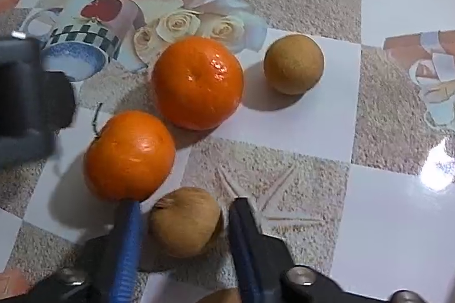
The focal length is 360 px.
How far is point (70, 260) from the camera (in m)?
0.139
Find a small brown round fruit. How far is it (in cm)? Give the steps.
Pixel: (294, 63)
Endpoints: (272, 43), (314, 85)
Span in pixels = √((314 − 272)² + (85 − 43)²) = 59 px
Real span ≈ 2.4 cm
Distance from the camera = focal length × real span / span in pixels = 360 × 2.4 / 59 = 14.6 cm
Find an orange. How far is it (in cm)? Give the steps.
Pixel: (197, 76)
Endpoints: (165, 117), (228, 50)
Span in pixels = √((228 − 165)² + (117 − 50)²) = 92 px
Real span ≈ 3.5 cm
Distance from the camera = focal length × real span / span in pixels = 360 × 3.5 / 92 = 13.7 cm
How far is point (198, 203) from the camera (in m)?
0.120
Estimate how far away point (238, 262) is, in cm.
9.3
